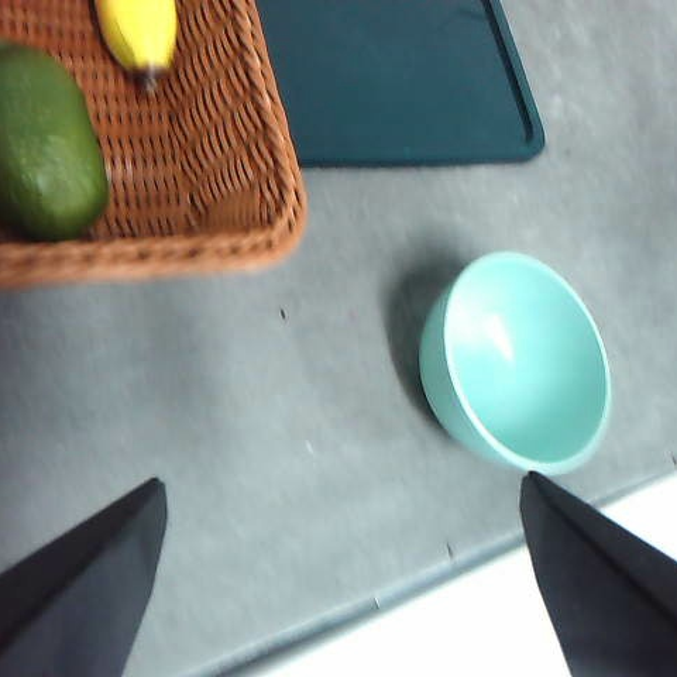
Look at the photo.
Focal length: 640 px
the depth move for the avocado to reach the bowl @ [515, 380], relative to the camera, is farther
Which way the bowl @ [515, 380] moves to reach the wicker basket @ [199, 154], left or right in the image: left.
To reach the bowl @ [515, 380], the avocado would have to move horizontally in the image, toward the right.
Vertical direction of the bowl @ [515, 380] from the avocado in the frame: down
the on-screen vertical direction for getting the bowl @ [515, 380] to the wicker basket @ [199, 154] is up
